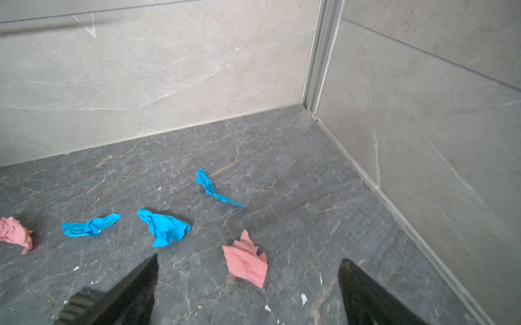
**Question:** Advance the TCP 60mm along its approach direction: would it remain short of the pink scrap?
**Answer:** yep

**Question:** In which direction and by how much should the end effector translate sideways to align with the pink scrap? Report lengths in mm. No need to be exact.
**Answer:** 3mm to the left

